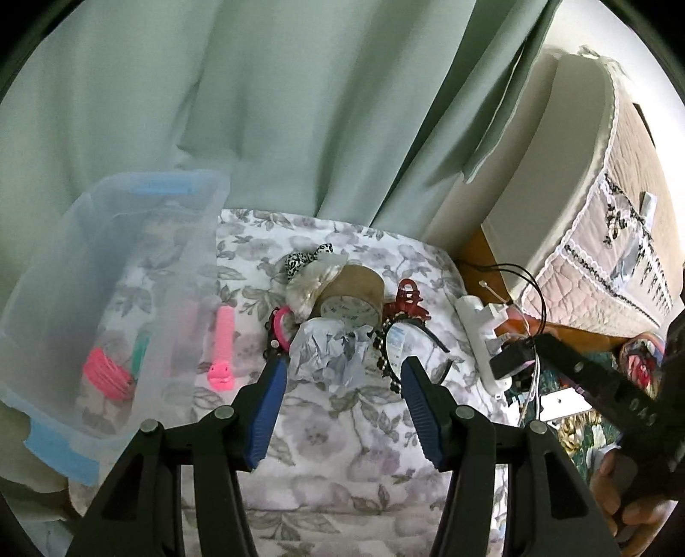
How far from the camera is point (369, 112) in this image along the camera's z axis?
31.2 cm

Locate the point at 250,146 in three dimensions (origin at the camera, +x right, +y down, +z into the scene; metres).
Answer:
(-0.144, -0.235, 0.354)

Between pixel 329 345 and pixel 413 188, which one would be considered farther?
pixel 413 188

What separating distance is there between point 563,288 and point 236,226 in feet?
2.011

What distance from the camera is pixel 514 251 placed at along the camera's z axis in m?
0.383

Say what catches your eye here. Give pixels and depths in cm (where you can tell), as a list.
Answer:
- tape roll (355, 295): 30.6 cm
- clear plastic container (64, 274)
- green curtain (256, 107): 29.6 cm
- black headband (381, 346): 32.4 cm
- pink clip (223, 347): 28.4 cm

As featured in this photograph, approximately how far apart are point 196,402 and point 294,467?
0.132 meters

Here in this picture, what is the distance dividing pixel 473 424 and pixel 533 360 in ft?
1.117

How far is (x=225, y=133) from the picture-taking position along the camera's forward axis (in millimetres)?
336

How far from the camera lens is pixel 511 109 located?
0.251 meters

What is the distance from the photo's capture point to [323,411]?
287 millimetres

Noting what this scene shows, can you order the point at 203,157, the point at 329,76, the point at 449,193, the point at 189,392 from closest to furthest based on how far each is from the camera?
the point at 189,392
the point at 329,76
the point at 203,157
the point at 449,193

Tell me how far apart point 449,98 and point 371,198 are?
0.232 m

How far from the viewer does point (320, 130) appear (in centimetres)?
37.0

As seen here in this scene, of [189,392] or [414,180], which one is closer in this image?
[189,392]

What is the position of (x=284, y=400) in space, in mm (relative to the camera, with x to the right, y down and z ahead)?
(-65, 124, 285)

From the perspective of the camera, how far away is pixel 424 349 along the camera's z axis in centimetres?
38.2

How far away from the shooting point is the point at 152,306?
306 millimetres
